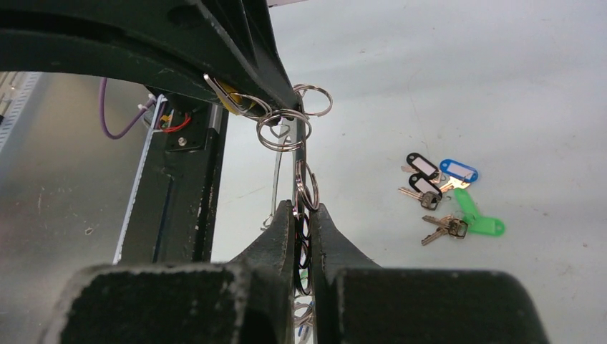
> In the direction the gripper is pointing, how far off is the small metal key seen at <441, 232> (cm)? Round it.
About 10 cm.
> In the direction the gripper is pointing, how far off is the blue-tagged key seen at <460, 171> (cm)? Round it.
About 18 cm.
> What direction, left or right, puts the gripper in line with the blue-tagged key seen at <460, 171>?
Right.
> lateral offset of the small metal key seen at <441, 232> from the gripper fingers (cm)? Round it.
17 cm to the right.
